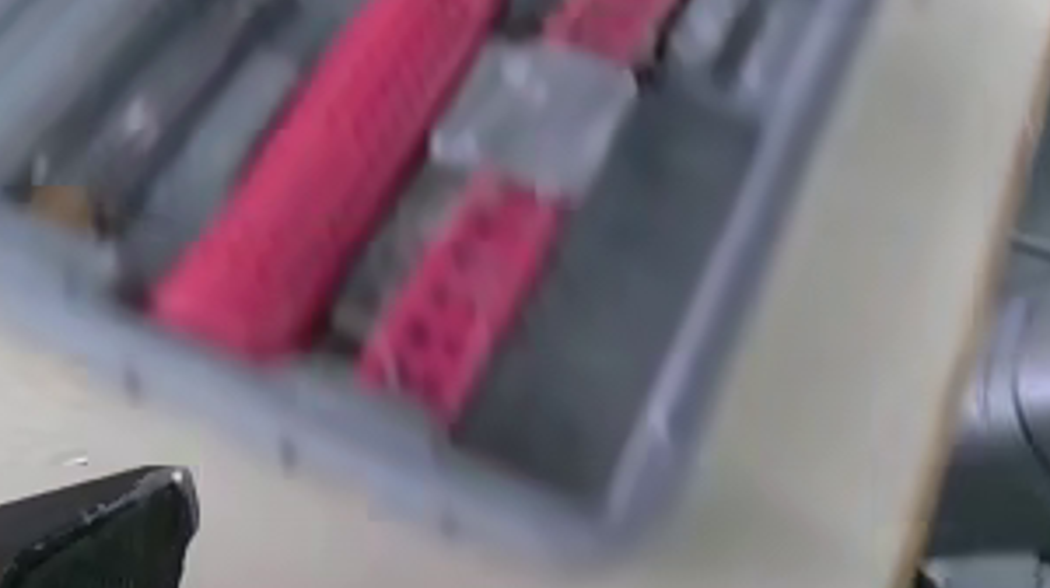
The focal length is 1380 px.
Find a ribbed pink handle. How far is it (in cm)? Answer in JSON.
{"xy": [327, 152], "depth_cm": 21.9}
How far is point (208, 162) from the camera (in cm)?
22.3
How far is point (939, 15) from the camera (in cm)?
29.4
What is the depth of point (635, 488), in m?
0.195
